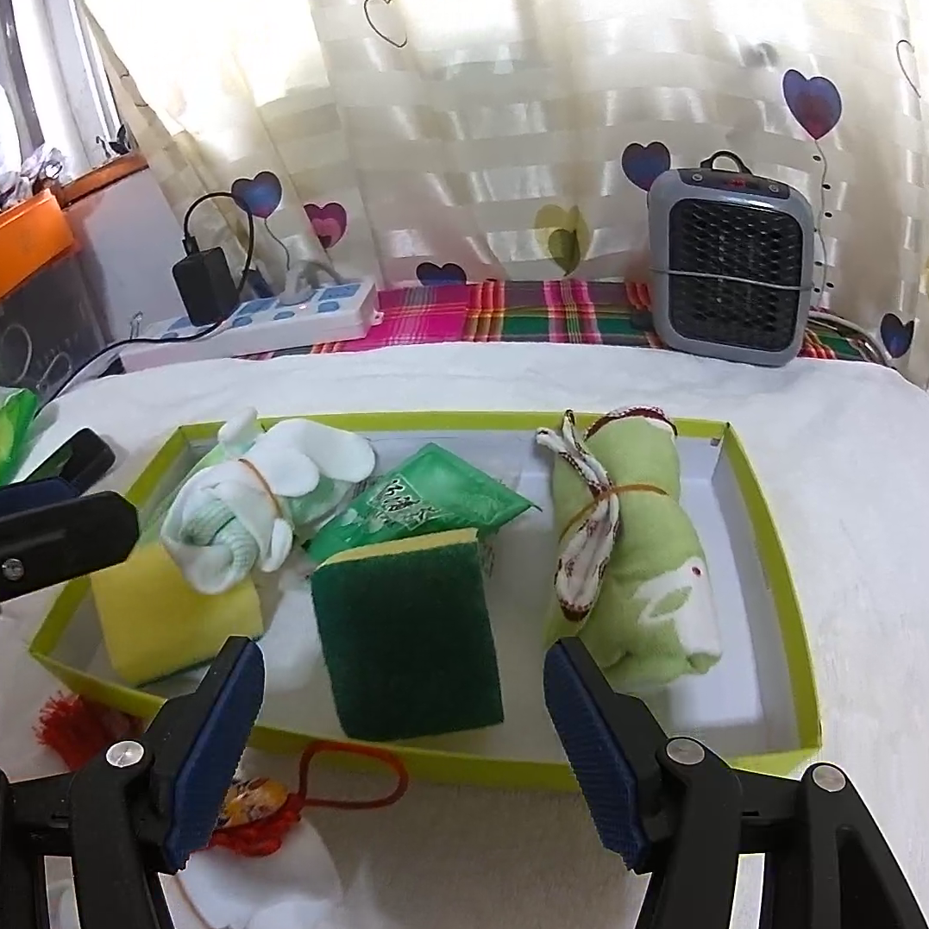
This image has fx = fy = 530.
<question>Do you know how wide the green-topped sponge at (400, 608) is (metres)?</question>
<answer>I'd say 0.046 m.</answer>
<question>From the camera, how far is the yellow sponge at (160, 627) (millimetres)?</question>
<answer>It's about 172 mm away.</answer>
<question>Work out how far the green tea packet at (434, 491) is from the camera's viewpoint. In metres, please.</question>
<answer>That's 0.205 m.</answer>
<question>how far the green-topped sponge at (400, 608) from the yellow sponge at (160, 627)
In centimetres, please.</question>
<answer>I'd say 9.2 cm.</answer>
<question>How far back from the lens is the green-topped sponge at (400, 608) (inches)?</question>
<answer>Somewhere near 5.5 in.</answer>
